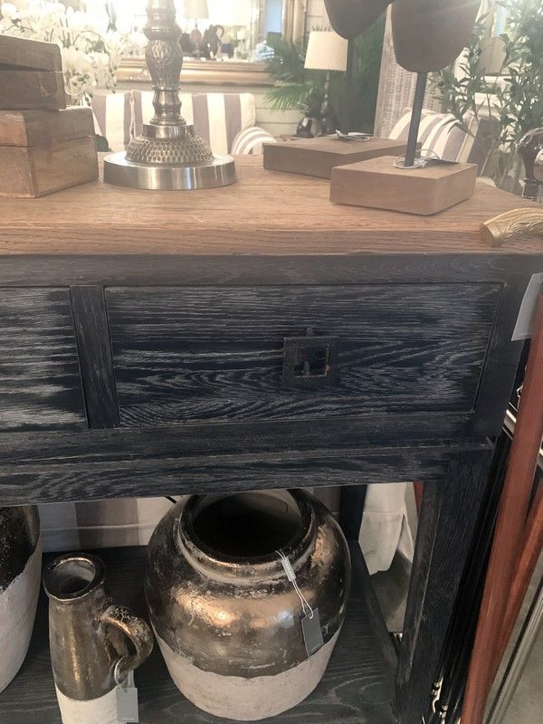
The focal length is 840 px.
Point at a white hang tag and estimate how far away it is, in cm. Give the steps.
Location: (308, 611)
Endpoints: (280, 550), (318, 650)
Size in the image = √((318 − 280)² + (650 − 550)²) = 107 px
True size ≈ 15.8 cm
Distance = focal length × true size / size in the image = 840 × 15.8 / 107 = 124.0 cm
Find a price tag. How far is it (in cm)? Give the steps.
Location: (312, 632)
Endpoints: (312, 654), (313, 609)
Size in the image = √((313 − 312)² + (654 − 609)²) = 45 px
True size ≈ 6.7 cm
Distance = focal length × true size / size in the image = 840 × 6.7 / 45 = 125.1 cm
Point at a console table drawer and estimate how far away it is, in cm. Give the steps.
Location: (252, 347)
Endpoints: (114, 357), (486, 341)
Size in the image = √((486 − 114)² + (357 − 341)²) = 372 px
True size ≈ 45.3 cm
Distance = focal length × true size / size in the image = 840 × 45.3 / 372 = 102.3 cm
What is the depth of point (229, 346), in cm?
100.7
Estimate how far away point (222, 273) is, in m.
0.975
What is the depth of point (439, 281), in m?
1.001
